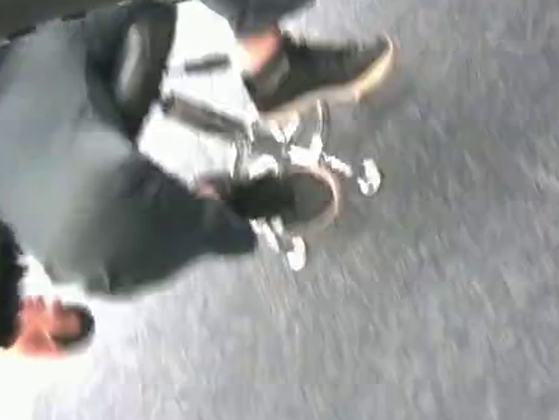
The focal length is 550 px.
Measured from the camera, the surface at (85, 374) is 1.579 metres away.
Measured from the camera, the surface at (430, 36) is 0.950 metres away.
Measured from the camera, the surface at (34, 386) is 1.836 metres away.
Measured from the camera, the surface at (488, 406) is 0.648 metres away.
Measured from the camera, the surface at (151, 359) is 1.326 metres away.
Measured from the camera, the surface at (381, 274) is 0.849 metres away.
